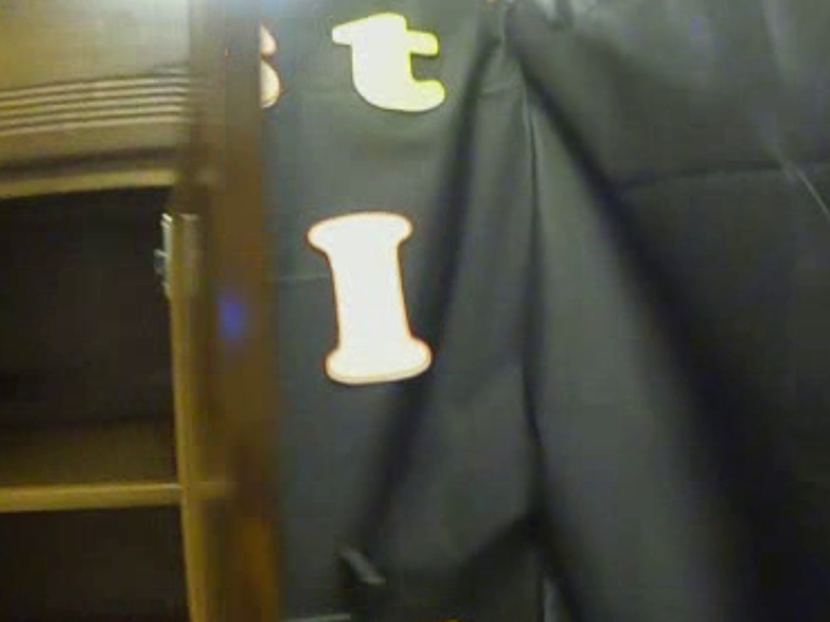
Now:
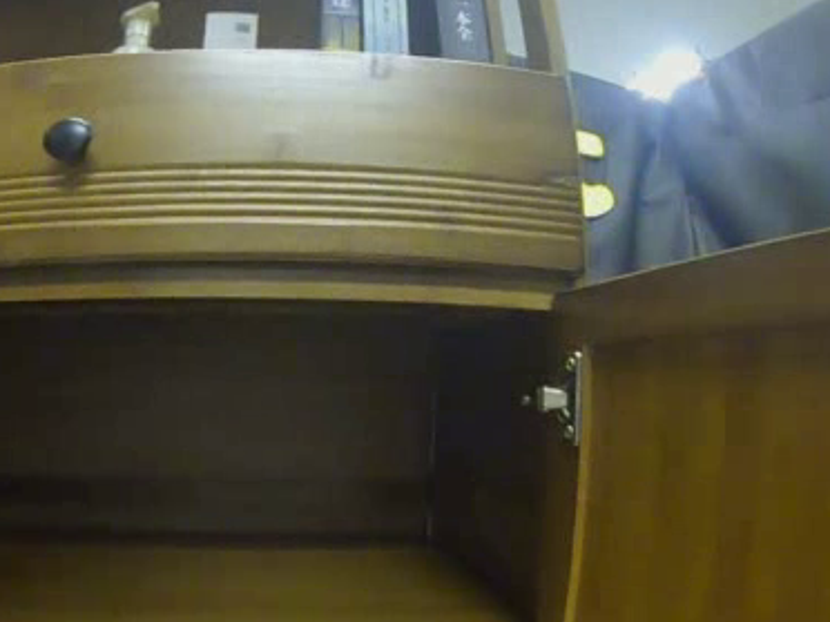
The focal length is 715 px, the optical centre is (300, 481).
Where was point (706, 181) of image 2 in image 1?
[540, 72]
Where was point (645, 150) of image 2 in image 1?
[488, 47]
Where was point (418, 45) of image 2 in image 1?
out of view
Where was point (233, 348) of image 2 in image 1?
[9, 258]
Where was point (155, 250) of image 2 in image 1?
out of view
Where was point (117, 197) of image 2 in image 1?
out of view
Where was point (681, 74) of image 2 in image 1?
out of view
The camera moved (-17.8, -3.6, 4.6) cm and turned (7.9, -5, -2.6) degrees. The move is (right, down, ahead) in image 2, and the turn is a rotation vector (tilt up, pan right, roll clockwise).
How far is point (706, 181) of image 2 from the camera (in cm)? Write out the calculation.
In image 1: (540, 72)
Lens distortion: too large to triangulate
Depth by eye ≈ 101.1 cm
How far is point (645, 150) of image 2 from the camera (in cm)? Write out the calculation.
In image 1: (488, 47)
Lens distortion: too large to triangulate
Depth by eye ≈ 111.7 cm
